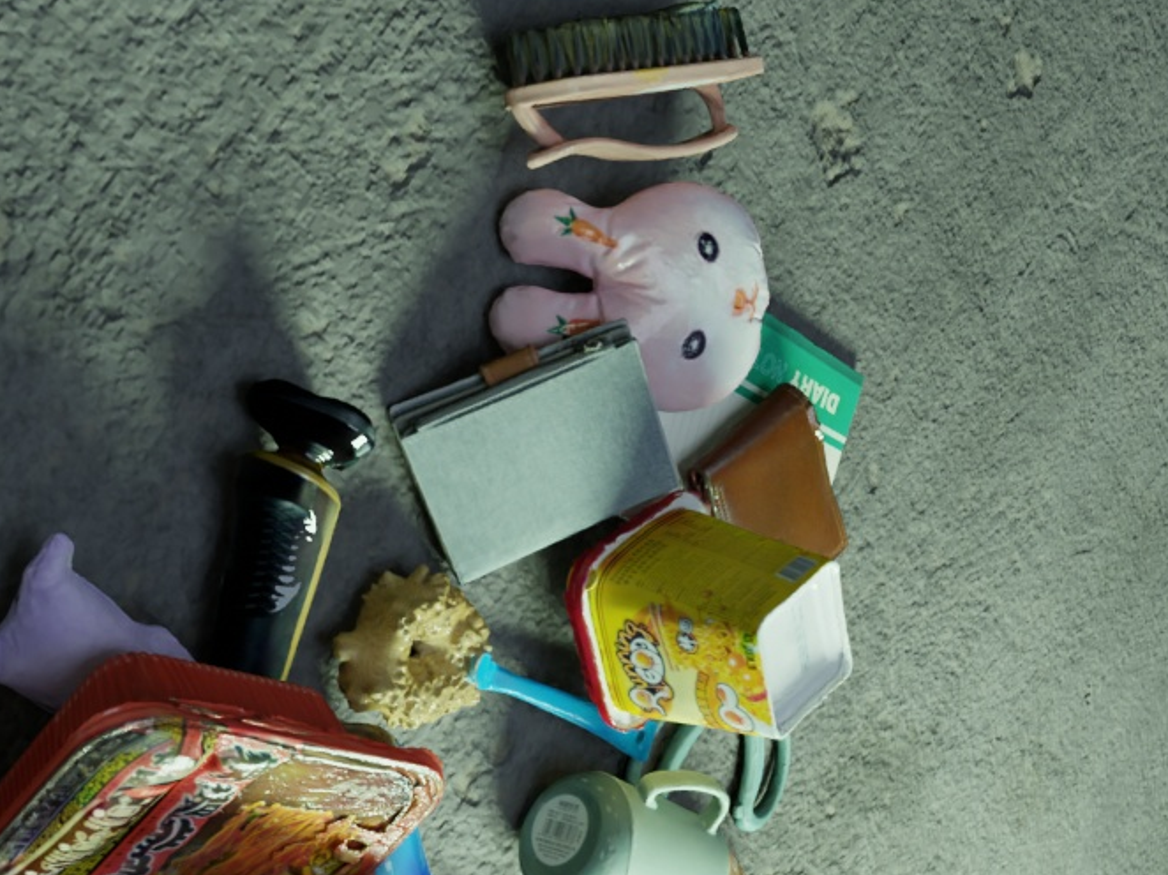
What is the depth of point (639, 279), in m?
0.823
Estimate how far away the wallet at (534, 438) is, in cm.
82.8
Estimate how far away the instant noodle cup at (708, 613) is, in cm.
88.0
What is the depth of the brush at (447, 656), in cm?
87.8
